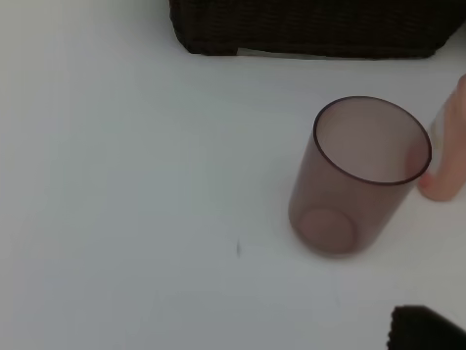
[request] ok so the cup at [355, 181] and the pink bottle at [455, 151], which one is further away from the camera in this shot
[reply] The pink bottle.
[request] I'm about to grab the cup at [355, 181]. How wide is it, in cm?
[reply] About 6.8 cm.
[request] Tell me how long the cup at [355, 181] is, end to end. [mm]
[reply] About 114 mm.
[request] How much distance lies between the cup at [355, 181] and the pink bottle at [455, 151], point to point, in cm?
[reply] About 12.5 cm.
